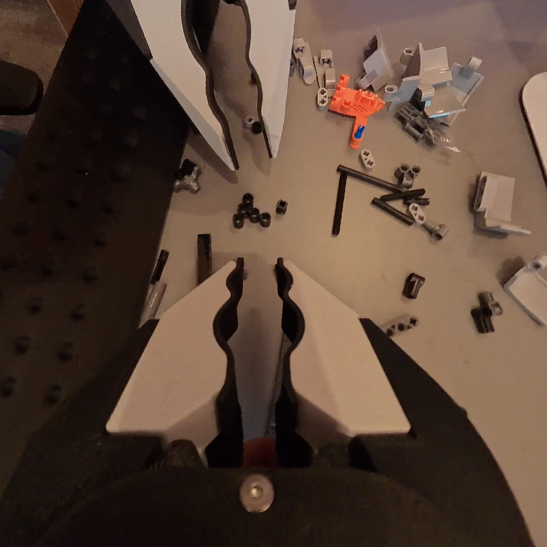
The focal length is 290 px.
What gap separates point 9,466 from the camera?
0.427 feet

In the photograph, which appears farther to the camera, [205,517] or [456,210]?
[456,210]

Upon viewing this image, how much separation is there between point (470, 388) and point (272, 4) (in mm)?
224

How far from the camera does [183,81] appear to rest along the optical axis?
0.491ft

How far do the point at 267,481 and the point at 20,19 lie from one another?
2.025m

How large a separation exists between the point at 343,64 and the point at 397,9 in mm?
79

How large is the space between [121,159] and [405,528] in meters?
0.215

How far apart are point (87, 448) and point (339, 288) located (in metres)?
0.159

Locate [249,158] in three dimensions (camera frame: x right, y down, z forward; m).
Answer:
(-0.019, -0.082, 0.216)

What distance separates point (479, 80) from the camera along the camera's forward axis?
23.1 centimetres

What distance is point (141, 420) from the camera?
61 mm

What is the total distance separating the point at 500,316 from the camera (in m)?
0.192

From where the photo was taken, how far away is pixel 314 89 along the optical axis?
9.41 inches

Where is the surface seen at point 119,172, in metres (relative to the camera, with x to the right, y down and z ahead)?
(-0.097, -0.063, 0.183)

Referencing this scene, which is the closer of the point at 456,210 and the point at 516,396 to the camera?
the point at 516,396

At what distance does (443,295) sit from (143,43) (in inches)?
8.46

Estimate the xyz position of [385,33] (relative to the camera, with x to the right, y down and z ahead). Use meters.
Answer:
(0.091, -0.198, 0.261)

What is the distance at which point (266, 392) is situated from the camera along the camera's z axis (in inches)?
6.64

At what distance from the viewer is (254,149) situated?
0.719ft

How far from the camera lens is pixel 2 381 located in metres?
0.142

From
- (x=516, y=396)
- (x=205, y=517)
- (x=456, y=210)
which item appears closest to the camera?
(x=205, y=517)

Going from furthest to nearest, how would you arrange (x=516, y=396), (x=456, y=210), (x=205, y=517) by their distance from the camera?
(x=456, y=210) > (x=516, y=396) > (x=205, y=517)

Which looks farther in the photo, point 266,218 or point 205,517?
point 266,218
